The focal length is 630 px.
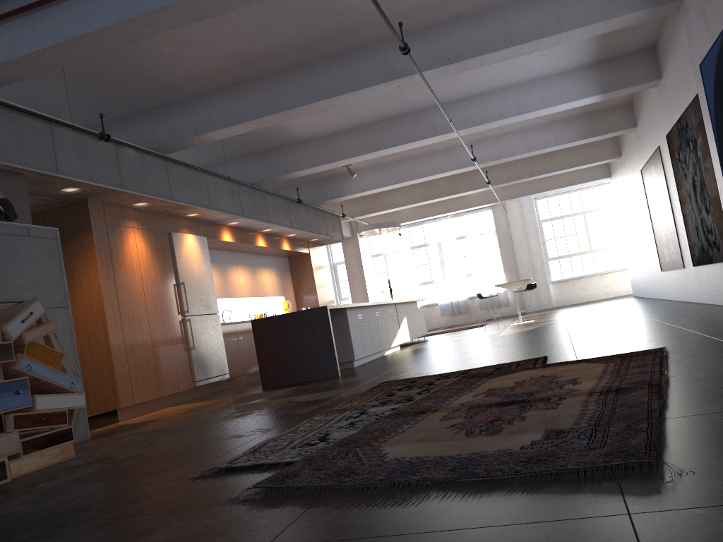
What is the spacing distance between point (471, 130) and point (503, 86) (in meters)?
0.85

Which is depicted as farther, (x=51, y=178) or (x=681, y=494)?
(x=51, y=178)

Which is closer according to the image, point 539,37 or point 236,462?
point 236,462

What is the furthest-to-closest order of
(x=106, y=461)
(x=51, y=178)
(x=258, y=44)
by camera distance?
(x=258, y=44) > (x=51, y=178) > (x=106, y=461)

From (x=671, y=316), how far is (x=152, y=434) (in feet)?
21.2

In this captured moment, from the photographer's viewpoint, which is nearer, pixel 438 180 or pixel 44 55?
pixel 44 55

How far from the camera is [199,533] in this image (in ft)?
7.40

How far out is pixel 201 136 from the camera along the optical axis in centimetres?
832

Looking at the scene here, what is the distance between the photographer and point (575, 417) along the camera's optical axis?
116 inches

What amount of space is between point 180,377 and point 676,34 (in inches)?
319

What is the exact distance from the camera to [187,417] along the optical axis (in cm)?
655

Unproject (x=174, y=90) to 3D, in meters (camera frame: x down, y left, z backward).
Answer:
(-2.46, 2.71, -7.93)

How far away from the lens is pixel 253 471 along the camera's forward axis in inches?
126

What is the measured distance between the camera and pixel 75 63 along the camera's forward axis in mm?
6787

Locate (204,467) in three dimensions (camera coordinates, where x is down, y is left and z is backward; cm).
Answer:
(103, 104, -353)

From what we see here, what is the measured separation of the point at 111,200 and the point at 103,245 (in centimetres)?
58

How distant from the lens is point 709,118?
6707mm

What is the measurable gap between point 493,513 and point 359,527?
435mm

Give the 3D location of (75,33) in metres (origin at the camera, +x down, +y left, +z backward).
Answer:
(-2.13, 2.66, -5.31)

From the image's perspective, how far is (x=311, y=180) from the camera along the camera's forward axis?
45.6 ft

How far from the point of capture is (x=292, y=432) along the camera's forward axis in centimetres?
407

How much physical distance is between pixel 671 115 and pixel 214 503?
29.7 feet

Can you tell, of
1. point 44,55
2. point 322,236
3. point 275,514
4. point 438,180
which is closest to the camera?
point 275,514
